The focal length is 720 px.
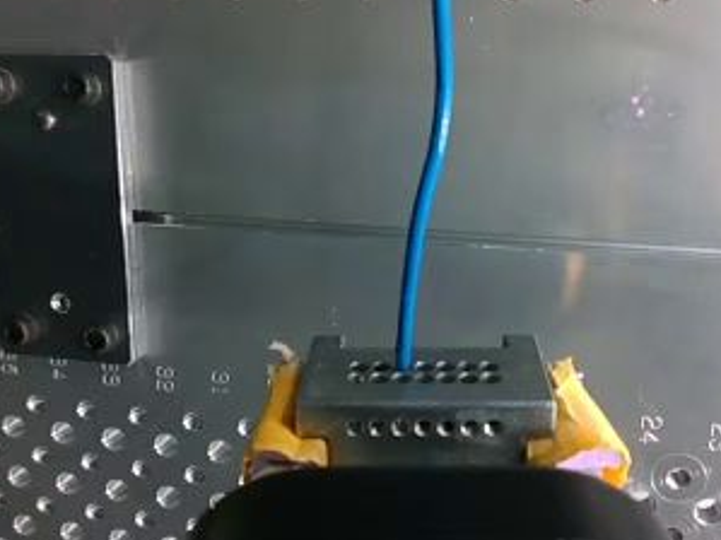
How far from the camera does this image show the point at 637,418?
215 millimetres

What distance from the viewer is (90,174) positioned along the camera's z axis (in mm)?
239

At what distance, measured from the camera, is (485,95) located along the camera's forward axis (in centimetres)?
20.7

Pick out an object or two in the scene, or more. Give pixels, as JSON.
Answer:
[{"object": "blue cable", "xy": [423, 206]}]

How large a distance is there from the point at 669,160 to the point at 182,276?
6.08 inches

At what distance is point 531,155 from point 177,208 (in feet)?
0.371

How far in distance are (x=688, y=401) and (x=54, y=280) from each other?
0.207 meters

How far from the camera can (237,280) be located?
0.782ft

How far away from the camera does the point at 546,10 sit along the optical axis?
198mm

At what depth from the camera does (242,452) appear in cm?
25.1

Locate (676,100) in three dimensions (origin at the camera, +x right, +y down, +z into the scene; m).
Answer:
(0.086, -0.046, 0.194)

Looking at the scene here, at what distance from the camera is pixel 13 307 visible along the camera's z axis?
0.258 m

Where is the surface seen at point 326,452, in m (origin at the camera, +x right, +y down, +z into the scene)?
(-0.006, 0.030, 0.120)

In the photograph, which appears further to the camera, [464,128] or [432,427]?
[464,128]

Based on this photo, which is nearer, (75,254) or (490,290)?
(490,290)

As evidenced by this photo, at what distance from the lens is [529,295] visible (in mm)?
215

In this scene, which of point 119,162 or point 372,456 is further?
point 119,162
